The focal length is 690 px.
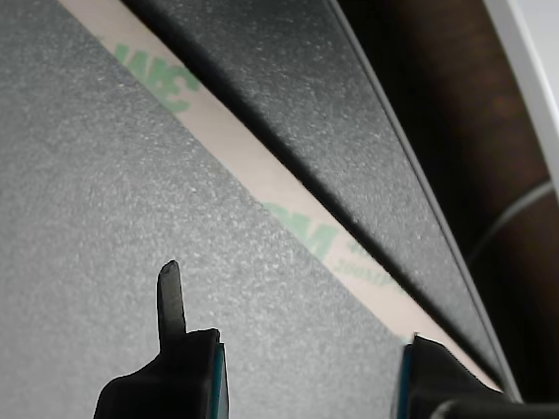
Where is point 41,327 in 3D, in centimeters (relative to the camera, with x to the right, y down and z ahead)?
(-7.2, 3.6, 19.3)

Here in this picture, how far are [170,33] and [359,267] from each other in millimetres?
80

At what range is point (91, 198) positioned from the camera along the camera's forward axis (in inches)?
6.94

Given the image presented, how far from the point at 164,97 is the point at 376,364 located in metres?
0.103

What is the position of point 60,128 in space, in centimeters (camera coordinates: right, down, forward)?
(-5.7, -2.1, 16.7)

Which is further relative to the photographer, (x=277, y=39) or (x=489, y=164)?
(x=489, y=164)

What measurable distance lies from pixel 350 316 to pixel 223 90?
0.075 m

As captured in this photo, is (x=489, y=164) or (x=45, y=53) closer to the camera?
(x=45, y=53)

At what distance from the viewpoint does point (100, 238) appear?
181mm

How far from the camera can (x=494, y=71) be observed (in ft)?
1.496

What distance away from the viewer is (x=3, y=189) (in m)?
0.174

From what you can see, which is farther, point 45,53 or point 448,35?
point 448,35

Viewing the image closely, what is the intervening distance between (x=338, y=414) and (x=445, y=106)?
1.004ft

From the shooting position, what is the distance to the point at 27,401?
0.206m

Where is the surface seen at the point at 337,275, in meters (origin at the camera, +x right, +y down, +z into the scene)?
(0.016, 0.018, 0.185)

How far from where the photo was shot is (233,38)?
0.527 feet

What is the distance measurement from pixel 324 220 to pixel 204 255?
0.034m

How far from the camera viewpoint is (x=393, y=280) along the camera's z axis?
188 millimetres

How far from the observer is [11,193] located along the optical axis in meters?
0.174

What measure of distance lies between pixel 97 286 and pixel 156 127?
51mm

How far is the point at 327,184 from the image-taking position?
7.00 inches
